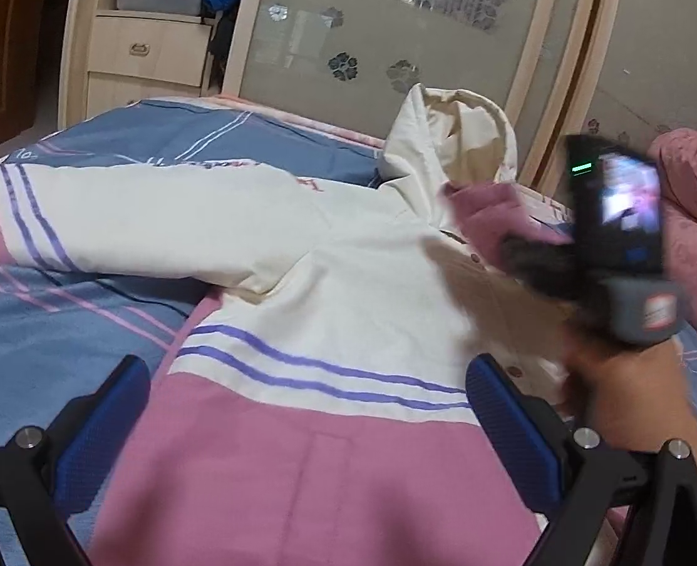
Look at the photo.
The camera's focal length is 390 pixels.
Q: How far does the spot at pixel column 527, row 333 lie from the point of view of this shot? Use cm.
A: 38.9 cm.
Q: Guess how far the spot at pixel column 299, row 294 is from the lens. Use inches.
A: 11.3 in.
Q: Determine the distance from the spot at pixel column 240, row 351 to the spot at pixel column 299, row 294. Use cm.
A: 7.1 cm.
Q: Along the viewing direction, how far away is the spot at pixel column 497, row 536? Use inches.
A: 6.8 in.
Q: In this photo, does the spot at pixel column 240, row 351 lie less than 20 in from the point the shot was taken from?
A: Yes.
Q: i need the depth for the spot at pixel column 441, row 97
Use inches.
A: 23.5 in.
